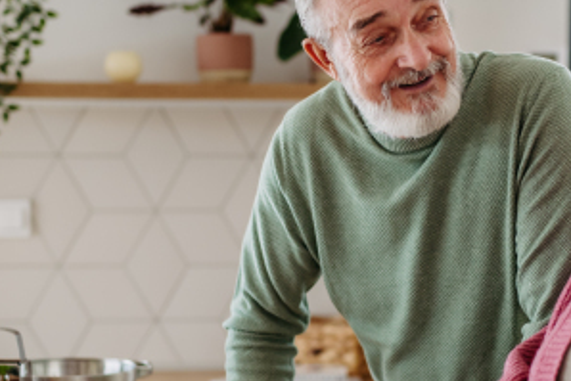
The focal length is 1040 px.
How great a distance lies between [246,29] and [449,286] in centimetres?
141

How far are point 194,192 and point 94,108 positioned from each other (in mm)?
339

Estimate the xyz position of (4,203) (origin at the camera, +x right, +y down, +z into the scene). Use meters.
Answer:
(-0.72, 0.04, 2.79)

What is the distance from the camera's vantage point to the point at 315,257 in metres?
1.69

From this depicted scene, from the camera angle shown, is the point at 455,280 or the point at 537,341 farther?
the point at 455,280

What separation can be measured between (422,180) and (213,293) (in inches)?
53.4

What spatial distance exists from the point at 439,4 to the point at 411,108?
161 mm

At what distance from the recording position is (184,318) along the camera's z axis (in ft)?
9.21

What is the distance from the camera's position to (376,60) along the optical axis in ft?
5.01

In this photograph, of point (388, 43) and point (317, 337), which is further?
point (317, 337)

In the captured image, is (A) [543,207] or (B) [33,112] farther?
(B) [33,112]

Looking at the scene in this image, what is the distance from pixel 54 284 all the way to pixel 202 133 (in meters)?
0.55

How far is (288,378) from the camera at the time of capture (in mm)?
1681

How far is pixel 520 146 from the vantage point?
4.89 ft

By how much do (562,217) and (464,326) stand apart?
0.23m

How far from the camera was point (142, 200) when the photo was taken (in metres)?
2.81

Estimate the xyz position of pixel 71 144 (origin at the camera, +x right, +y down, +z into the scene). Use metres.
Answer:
(-0.56, -0.12, 2.80)

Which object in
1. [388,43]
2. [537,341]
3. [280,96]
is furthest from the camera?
[280,96]

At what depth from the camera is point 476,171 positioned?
152 centimetres

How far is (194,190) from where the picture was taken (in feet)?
9.24

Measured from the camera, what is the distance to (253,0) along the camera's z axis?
2606 mm

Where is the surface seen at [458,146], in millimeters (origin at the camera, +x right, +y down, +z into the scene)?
(259, -66, 1542)

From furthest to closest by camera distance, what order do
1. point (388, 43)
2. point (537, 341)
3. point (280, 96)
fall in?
point (280, 96), point (388, 43), point (537, 341)
